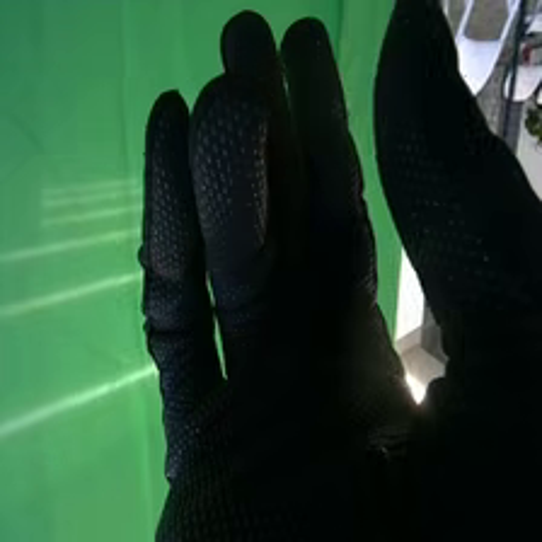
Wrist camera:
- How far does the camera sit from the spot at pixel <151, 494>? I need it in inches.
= 30.9
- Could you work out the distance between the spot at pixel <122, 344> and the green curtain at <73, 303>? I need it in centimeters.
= 12.0
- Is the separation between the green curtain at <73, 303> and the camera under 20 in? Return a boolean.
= False
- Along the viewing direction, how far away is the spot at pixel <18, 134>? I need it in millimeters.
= 555
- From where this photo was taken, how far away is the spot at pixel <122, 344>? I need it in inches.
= 27.5
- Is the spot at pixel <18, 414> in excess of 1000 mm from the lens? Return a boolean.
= False
